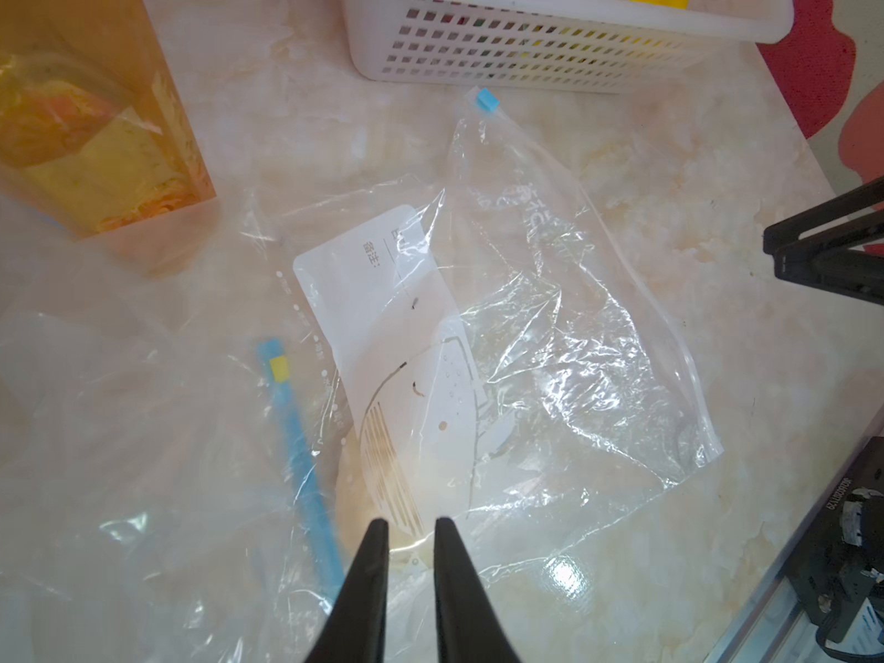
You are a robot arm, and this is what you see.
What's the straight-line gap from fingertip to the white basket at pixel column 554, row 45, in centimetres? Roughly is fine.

Approximately 29cm.

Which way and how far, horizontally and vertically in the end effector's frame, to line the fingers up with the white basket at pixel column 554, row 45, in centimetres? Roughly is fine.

Right by 10cm, up by 13cm.

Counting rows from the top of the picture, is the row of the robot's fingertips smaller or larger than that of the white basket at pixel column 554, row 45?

Larger.

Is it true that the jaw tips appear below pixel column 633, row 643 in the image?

No.

